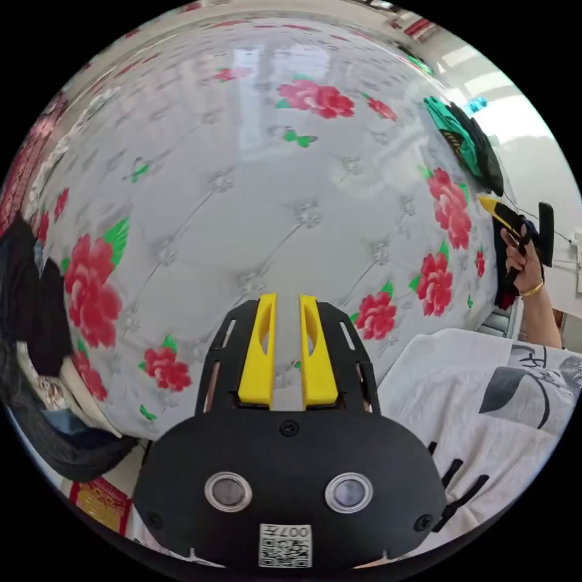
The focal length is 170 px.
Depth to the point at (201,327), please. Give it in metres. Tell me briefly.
Estimated at 0.164 meters.
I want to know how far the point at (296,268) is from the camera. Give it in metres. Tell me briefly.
0.172 meters from the camera.
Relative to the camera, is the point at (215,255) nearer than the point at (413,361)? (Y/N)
Y
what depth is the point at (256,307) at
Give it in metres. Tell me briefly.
Maybe 0.105 meters.
